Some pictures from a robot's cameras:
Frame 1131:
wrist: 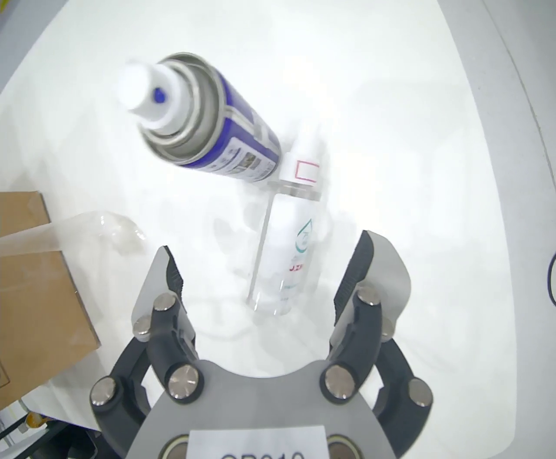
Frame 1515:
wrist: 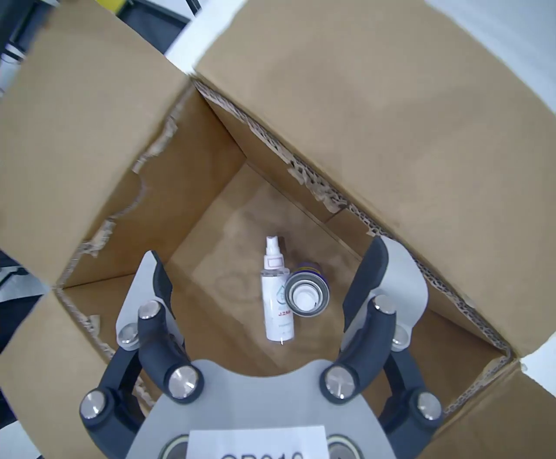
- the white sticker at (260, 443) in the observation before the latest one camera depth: 5cm
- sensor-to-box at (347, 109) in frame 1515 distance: 13cm
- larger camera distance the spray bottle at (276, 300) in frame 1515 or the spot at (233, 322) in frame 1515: the spot at (233, 322) in frame 1515
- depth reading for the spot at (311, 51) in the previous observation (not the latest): 15cm
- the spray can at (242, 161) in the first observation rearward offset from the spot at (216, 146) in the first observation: 3cm
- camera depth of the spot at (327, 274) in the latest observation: 29cm
